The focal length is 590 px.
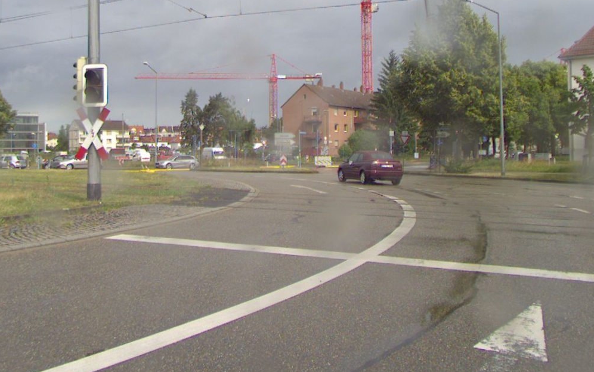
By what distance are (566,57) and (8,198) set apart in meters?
72.4

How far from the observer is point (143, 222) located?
420 inches

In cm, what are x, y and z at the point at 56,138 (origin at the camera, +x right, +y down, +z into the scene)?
(-565, -104, 1315)

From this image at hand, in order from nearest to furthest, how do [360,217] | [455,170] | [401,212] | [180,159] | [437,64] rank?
[360,217] < [401,212] < [455,170] < [437,64] < [180,159]

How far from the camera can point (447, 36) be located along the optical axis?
141 ft

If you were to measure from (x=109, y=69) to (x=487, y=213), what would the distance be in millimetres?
8946

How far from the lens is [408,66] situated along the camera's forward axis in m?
42.0

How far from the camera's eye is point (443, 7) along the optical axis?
4194cm

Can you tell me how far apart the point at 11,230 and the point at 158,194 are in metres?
7.00

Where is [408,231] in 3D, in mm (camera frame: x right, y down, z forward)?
(1883, 732, 10841)

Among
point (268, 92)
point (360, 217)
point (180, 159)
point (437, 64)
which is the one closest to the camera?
point (360, 217)

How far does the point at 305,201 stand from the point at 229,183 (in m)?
6.08

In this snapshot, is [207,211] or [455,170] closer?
[207,211]

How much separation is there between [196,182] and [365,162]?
8.09m

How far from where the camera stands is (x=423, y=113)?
46075 mm

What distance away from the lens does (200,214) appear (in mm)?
12194

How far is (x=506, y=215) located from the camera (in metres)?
13.3

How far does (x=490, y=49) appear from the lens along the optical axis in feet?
137

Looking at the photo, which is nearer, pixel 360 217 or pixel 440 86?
pixel 360 217

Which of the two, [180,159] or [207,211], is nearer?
[207,211]

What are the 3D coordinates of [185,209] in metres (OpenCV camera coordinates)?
(-2.35, 0.49, 12.27)

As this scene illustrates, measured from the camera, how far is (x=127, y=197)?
13878mm

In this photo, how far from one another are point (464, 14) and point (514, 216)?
30371mm
